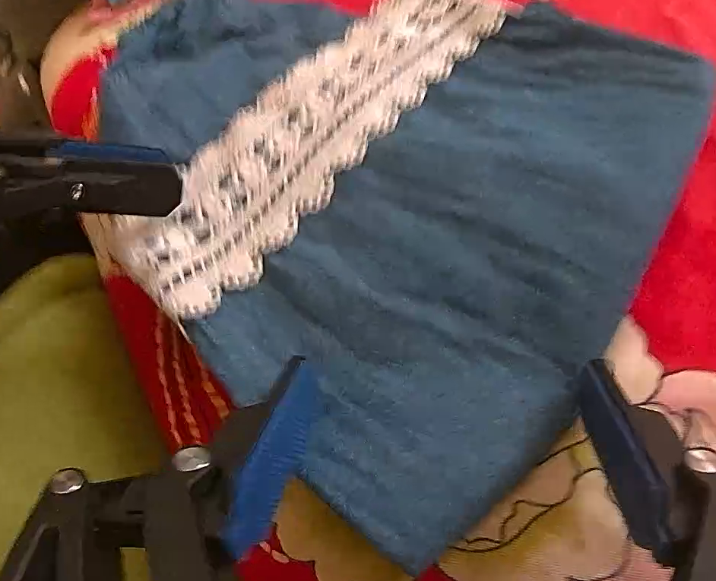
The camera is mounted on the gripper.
> How much further from the lens than point <646, 426> is point <333, 382>? A rough figure will do.
approx. 2 inches
> please estimate depth for point <278, 282>
A rough figure will do.
approx. 6 inches
> Which one is more in the foreground, point <275, 47> or point <550, 249>?
point <550, 249>
> Which is closer: point <333, 149>, point <533, 366>?
point <533, 366>
